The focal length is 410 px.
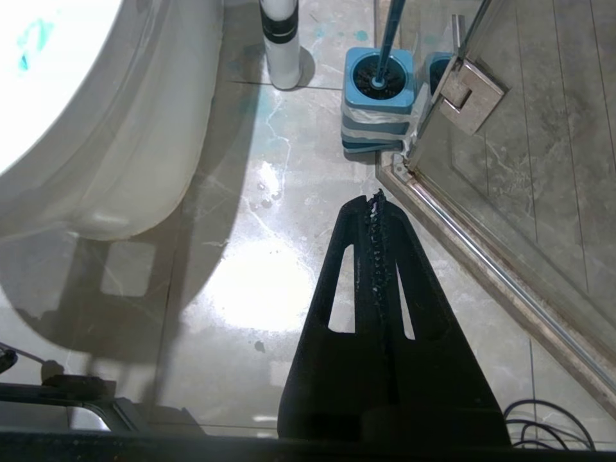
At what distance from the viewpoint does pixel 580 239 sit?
482 millimetres

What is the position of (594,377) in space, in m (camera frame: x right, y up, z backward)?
(0.427, -0.218, -0.593)

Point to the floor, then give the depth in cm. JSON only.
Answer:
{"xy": [251, 282], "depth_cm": 68.3}

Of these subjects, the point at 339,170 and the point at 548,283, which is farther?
the point at 339,170

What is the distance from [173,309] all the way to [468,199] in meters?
0.483

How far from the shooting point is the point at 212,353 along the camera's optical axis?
2.137 ft

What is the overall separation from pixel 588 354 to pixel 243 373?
51.8 cm

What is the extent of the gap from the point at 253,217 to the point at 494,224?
0.382 m

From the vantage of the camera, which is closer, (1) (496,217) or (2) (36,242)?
(1) (496,217)

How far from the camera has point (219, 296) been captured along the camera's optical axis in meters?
0.677

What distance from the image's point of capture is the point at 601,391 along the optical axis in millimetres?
592

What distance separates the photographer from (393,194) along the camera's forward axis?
28.32 inches

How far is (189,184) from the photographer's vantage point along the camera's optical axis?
73.3 cm

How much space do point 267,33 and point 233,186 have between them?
0.252 metres

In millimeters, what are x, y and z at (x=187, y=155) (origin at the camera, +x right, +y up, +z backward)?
(-195, 122, -694)

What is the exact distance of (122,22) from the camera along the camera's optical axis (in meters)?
0.310

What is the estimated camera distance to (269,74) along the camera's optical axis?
0.793 meters
